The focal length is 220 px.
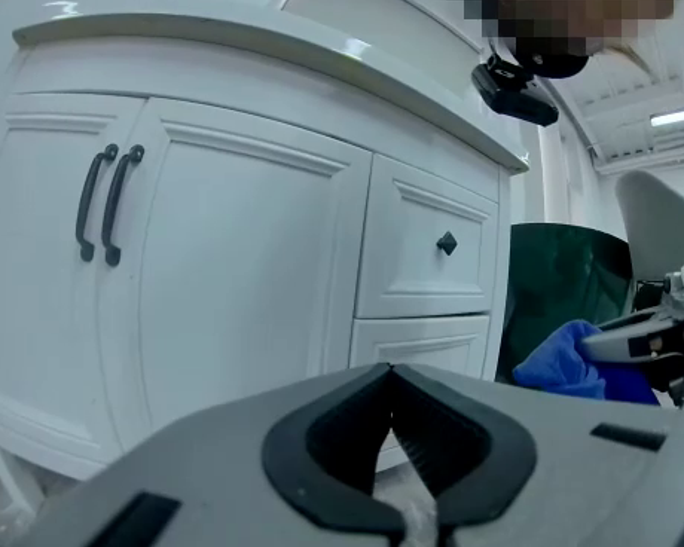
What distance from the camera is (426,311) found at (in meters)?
0.319

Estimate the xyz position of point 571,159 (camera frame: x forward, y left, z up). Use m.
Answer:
(1.685, -2.812, 1.429)

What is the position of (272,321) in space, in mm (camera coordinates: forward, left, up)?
(257, 79, -55)

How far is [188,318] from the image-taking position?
227 mm

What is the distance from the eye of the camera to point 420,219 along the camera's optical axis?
1.023 feet

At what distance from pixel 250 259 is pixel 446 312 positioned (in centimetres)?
29.3

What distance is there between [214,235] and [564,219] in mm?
2621

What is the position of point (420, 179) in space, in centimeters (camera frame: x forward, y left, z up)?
(30.3, -11.3, 14.2)

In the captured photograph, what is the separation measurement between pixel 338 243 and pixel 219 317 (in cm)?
15.8

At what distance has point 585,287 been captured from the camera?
0.501 meters

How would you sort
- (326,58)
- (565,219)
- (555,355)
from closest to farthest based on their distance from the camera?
(555,355)
(326,58)
(565,219)

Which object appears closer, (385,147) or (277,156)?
(277,156)

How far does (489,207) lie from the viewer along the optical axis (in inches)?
14.21

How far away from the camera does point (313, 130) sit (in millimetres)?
252

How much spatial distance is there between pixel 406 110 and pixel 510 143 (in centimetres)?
23.9

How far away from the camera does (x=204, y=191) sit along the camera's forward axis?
0.224m

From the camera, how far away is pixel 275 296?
0.256 metres

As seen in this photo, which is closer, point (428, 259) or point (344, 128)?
point (344, 128)

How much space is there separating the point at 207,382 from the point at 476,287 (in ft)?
1.401

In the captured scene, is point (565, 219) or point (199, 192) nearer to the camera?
point (199, 192)

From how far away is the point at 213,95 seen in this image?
210mm

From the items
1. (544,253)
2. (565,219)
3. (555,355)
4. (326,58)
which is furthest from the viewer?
(565,219)

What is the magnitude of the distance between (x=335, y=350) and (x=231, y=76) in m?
0.362
